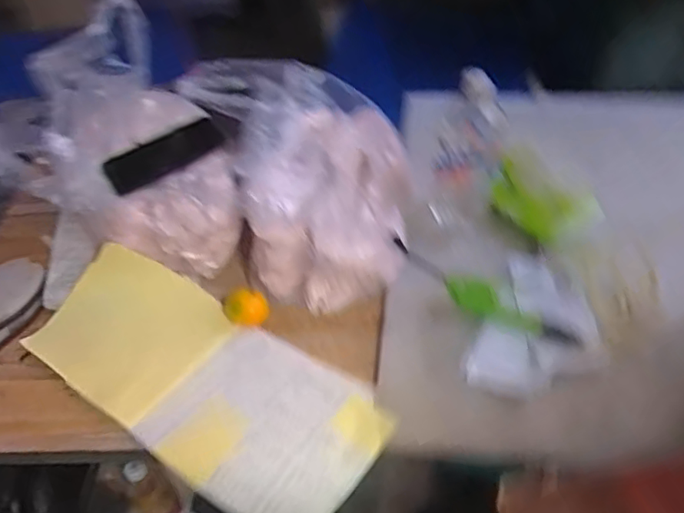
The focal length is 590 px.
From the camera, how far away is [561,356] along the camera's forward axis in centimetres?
68.8

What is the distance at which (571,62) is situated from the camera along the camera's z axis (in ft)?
5.743

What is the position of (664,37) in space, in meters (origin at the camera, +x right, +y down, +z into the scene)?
(0.841, -0.566, 1.579)

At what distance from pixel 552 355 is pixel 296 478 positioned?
0.330 m

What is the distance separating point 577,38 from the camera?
1.701 m

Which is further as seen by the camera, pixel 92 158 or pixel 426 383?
pixel 92 158

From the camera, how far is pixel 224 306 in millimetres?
779

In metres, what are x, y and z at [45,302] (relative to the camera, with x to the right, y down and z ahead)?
(-0.396, 0.063, 0.804)

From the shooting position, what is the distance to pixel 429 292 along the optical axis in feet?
2.462

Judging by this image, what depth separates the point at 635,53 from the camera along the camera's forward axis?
1641 millimetres

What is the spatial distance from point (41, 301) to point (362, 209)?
44.6cm

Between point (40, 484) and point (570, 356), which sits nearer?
point (570, 356)

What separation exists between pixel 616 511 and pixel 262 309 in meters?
0.489

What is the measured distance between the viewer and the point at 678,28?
1.553m

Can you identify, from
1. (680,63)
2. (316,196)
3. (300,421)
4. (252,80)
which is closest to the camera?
(300,421)

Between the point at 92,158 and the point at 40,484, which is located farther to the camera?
the point at 40,484

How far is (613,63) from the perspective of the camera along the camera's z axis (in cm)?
168.2

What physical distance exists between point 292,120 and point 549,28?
1.146 meters

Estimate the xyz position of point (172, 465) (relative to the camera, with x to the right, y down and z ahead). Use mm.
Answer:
(-189, 233, 649)

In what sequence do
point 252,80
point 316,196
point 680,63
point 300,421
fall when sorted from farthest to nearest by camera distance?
point 680,63 → point 252,80 → point 316,196 → point 300,421

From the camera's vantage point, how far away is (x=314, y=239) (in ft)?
2.522

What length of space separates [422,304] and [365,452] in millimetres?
203

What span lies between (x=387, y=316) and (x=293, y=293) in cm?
14.2
